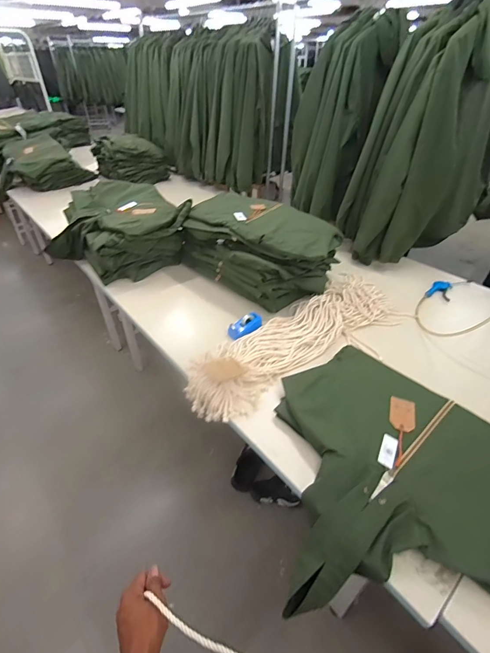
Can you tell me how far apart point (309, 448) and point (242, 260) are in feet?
2.154

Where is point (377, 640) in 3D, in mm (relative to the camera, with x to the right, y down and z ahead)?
(439, 1037, 1123)

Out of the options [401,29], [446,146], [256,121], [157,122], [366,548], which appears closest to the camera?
[366,548]

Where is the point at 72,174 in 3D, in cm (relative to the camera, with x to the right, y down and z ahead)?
(-118.8, -104.7, 234.4)

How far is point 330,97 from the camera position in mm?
1466

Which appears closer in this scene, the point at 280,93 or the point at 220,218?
the point at 220,218

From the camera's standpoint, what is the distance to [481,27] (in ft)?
3.555

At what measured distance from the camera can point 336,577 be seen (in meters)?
0.660

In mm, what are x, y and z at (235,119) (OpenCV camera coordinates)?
(-54, -1196, 1961)

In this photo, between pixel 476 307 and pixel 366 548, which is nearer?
pixel 366 548

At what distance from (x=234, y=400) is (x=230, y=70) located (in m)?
1.903

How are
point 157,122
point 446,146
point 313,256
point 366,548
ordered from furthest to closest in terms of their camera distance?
point 157,122, point 446,146, point 313,256, point 366,548

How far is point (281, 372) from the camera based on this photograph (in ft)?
3.264

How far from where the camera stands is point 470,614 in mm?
579

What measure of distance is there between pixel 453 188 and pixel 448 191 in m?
0.031

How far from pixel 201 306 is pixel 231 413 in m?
0.530

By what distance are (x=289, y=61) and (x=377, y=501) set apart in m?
2.290

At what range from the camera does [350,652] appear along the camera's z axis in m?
1.113

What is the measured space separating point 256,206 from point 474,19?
893 millimetres

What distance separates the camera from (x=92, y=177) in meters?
2.493

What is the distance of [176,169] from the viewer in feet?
7.980

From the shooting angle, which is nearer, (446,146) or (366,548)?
(366,548)

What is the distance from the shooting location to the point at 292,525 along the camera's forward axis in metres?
1.357
